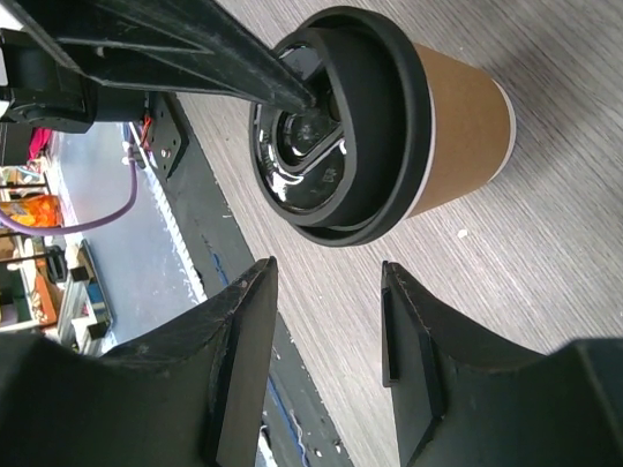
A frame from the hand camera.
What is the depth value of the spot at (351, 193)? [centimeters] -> 14.6 centimeters
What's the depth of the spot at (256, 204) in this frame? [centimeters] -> 39.2 centimeters
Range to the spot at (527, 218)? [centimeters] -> 21.3 centimeters
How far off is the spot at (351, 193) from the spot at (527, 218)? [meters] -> 0.114 meters
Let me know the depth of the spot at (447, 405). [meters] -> 0.062 meters
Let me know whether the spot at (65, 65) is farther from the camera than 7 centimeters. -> yep
